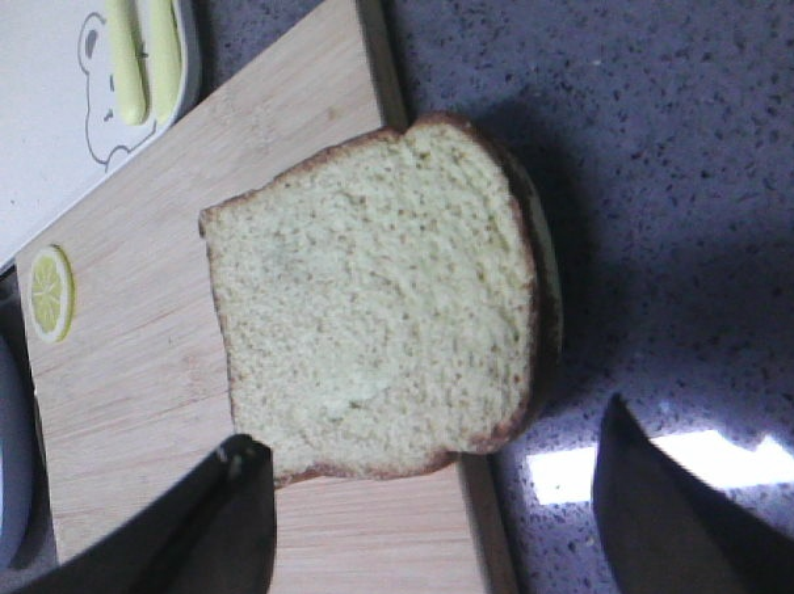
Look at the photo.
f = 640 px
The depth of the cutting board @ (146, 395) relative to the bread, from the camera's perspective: farther.
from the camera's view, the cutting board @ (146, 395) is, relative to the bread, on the left.
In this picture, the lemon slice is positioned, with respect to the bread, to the left.
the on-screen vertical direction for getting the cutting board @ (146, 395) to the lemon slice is up
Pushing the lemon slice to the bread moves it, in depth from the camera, closer
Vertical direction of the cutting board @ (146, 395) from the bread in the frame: down
